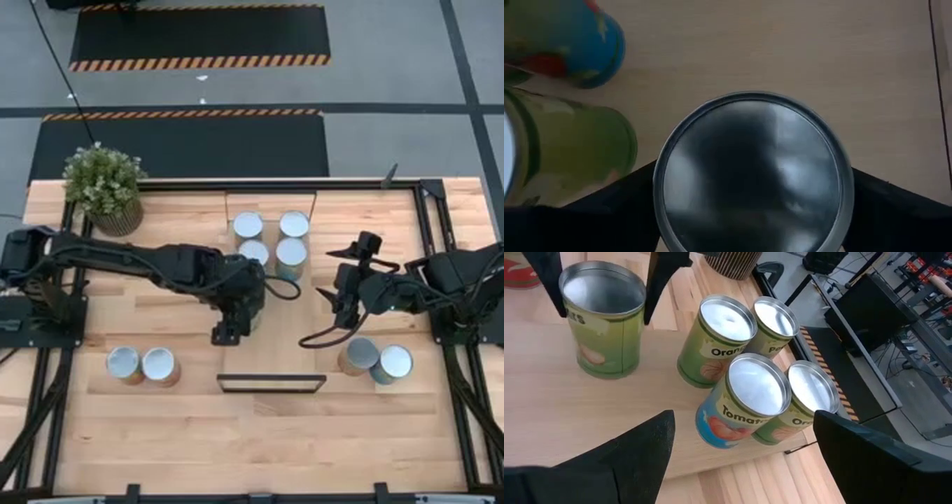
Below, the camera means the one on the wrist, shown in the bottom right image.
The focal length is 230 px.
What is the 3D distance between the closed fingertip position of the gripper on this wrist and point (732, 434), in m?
0.13

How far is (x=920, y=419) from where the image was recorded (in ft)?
6.80

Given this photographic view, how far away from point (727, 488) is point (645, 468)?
241mm

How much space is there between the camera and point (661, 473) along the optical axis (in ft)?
0.29

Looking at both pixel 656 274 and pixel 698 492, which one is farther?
pixel 698 492

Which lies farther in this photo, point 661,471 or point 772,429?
point 772,429

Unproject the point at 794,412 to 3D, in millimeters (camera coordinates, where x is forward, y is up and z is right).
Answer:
(227, -33, 68)

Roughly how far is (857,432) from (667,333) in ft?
0.96

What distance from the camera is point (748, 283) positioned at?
0.57 m

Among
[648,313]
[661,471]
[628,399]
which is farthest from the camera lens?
[628,399]

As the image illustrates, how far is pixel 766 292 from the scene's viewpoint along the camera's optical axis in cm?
56.1

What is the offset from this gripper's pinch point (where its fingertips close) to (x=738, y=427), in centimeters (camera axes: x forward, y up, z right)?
(10.9, -2.8, 0.1)

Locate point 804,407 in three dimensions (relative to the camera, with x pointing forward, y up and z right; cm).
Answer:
(21.8, -2.7, 7.4)

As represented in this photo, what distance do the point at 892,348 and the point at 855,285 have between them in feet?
2.66

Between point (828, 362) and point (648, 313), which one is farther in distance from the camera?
point (828, 362)

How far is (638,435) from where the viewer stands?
0.253ft

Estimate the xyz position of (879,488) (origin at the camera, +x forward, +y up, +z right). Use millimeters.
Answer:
(68, -33, 46)

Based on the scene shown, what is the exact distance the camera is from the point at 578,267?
18.9cm

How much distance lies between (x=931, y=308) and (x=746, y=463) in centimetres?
281.9

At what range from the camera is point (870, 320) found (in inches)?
78.46

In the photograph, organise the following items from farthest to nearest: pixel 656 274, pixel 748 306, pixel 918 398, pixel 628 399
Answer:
pixel 918 398 > pixel 748 306 > pixel 628 399 > pixel 656 274

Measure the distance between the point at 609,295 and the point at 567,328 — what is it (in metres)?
0.11

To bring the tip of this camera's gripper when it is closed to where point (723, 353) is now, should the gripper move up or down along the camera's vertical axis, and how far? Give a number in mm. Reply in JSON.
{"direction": "up", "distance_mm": 46}

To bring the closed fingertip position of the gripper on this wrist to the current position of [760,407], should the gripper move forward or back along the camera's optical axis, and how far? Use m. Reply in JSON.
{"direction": "forward", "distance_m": 0.087}

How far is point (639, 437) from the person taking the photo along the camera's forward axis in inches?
2.96

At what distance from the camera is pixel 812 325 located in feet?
7.15

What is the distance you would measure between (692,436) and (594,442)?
0.10 metres
